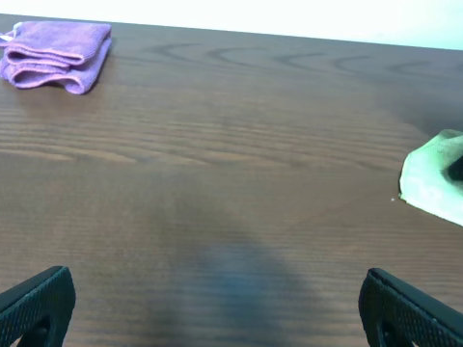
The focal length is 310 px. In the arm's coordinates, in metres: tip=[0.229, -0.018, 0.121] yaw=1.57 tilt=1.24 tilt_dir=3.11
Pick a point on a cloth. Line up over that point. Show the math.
Cloth: pixel (56, 51)
Where the gripper would land: below the image
Error right in the image ≈ -0.178 m
Error up in the image ≈ 0.316 m
Image right, in the arm's axes = (cos(yaw), sin(yaw)) = (cos(1.57), sin(1.57)) = (0.001, 1.000)
Image up, in the arm's axes = (-sin(yaw), cos(yaw)) = (-1.000, 0.001)
Move = error right × image right + error up × image up = -0.178 × (0.001, 1.000) + 0.316 × (-1.000, 0.001) = (-0.316, -0.178) m
Target = tip + move = (0.229, -0.018) + (-0.316, -0.178) = (-0.087, -0.196) m
Length of the move = √((-0.316)² + (-0.178)²) = 0.363 m
Lined up already (within 0.02 m)? 0.363 ≥ 0.02, so no
